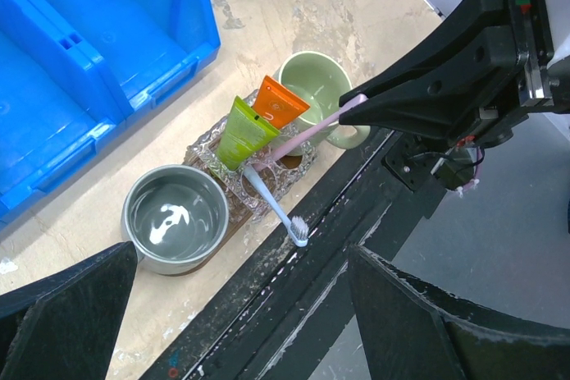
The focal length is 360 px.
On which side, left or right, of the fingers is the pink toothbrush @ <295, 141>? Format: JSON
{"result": "right"}
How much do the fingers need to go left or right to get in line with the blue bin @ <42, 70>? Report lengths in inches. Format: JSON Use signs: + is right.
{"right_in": -9.7}
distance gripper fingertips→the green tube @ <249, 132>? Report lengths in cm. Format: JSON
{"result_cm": 17.3}
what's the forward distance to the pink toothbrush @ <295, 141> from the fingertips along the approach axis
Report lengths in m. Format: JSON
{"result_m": 0.171}
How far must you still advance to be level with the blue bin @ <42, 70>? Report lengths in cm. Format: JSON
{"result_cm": 30.1}
